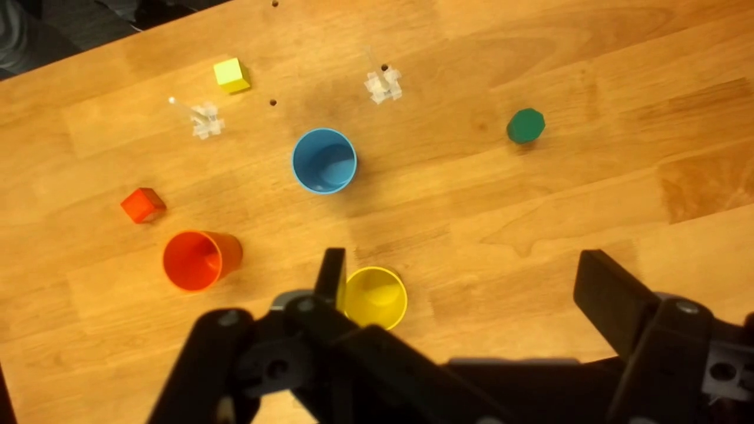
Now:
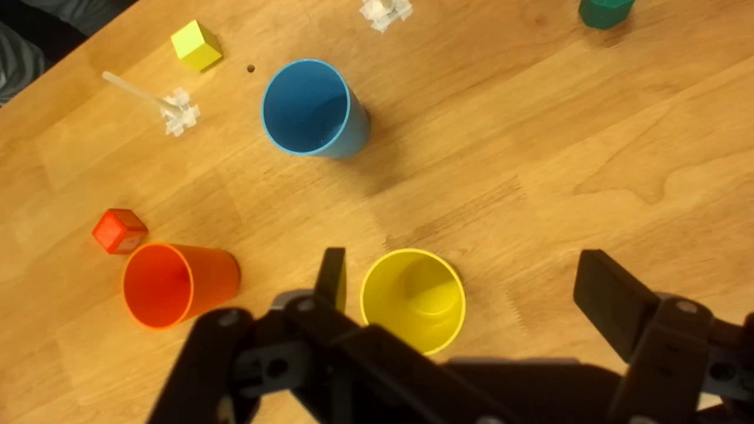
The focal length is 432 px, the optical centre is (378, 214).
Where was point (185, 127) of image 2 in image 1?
[210, 134]
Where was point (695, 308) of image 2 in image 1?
on the gripper
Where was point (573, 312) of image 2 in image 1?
[465, 314]
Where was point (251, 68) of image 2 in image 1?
[273, 102]
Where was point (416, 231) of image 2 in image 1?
[377, 247]
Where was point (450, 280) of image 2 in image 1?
[395, 283]
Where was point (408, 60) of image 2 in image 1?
[392, 129]
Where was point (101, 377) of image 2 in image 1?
[108, 314]
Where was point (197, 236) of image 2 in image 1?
[209, 220]
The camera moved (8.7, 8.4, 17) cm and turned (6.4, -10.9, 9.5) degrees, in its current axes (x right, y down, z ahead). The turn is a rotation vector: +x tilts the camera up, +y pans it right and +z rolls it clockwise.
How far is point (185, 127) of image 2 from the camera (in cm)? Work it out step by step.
Match in image 1: (210, 134)
Lens distortion: small
Without the rotation = (210, 134) rotated by (-6.4, 10.9, -9.5) degrees = (294, 206)
Parallax in x = 294 − 185 = 109 px
Pixels from centre = 294 − 378 = -84 px
Depth = (focal length × move right − pixels from centre × move ahead) / parallax = (432 × 8.7 − (-84) × 17) / 109 = (3758.4 − (-1428)) / 109 = 5186.4 / 109 = 47.6 cm
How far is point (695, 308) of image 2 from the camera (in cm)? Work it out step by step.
Match in image 1: it moves with the camera, so can't triangulate
Depth by eye ≈ 11.5 cm
